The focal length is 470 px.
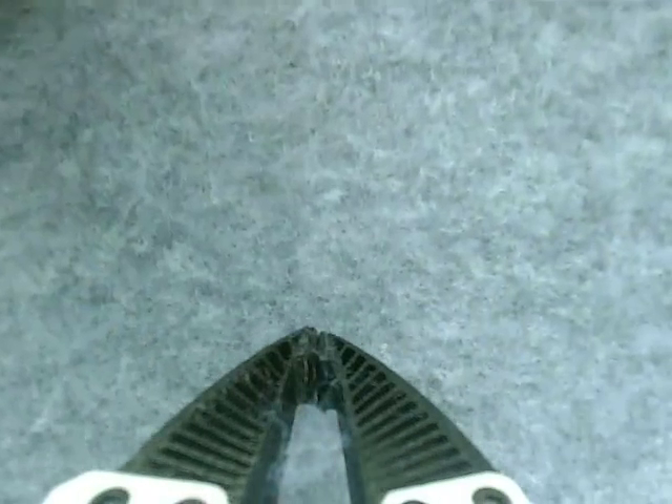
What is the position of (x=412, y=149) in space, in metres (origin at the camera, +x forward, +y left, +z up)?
(0.146, -0.020, 0.032)

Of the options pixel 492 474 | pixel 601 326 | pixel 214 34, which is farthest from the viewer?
pixel 214 34

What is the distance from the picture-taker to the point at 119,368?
0.470ft

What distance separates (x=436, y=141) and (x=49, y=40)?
13.8cm

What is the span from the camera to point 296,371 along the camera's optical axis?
111 mm

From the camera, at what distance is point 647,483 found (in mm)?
126

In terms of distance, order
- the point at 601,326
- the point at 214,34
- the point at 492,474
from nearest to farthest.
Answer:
the point at 492,474
the point at 601,326
the point at 214,34

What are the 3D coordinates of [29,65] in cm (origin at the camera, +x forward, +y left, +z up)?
(16.3, 11.0, 6.5)

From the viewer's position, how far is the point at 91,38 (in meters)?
0.16

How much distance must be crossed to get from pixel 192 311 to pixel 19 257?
0.06m

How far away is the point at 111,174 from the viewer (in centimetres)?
15.4

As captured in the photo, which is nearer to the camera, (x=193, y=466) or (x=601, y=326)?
(x=193, y=466)

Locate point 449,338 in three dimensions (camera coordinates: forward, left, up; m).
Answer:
(0.136, -0.029, -0.025)

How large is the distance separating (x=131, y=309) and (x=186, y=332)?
1.9 cm

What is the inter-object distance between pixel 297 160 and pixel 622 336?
10.7 centimetres

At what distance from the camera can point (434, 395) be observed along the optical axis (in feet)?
0.44

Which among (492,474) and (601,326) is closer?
(492,474)

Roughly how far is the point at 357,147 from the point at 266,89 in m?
0.04

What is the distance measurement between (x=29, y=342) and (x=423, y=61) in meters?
0.15

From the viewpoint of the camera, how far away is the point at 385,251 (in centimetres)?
14.2

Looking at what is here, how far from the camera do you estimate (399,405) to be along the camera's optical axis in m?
0.10

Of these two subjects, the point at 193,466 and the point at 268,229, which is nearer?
the point at 193,466

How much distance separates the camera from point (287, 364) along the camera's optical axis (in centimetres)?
11.1
